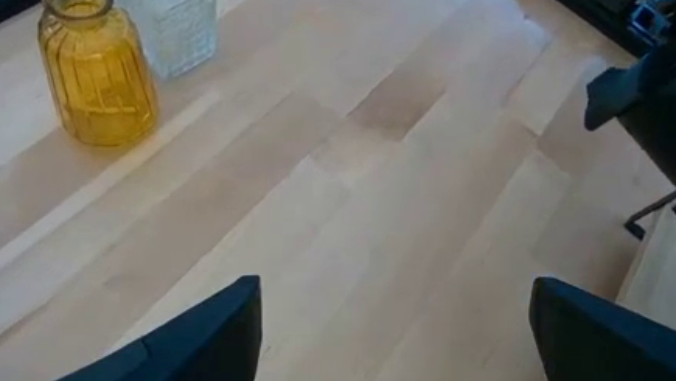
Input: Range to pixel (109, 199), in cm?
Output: 34.8 cm.
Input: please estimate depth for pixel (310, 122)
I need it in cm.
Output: Maybe 41.5 cm.
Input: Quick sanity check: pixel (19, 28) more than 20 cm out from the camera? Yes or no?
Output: Yes.
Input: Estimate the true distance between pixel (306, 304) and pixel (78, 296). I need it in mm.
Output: approx 145 mm
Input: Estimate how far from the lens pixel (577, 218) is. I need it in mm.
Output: Roughly 433 mm from the viewpoint.
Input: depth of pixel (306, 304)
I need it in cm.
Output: It's 34.5 cm away.
